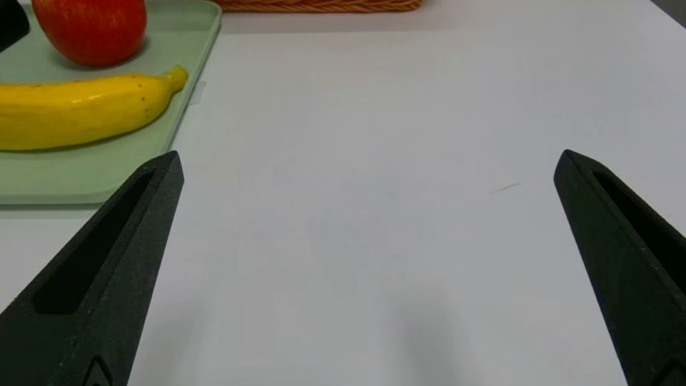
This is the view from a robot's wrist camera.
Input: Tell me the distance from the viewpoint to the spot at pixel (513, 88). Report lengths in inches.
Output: I'd say 13.9 inches.
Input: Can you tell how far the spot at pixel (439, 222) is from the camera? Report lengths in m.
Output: The spot at pixel (439, 222) sits about 0.253 metres away.
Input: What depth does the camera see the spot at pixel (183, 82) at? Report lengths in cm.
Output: It's roughly 34.5 centimetres from the lens.
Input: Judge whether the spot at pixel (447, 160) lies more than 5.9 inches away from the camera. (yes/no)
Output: yes
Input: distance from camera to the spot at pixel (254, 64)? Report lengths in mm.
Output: About 384 millimetres.
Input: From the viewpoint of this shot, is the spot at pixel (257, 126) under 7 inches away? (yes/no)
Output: no
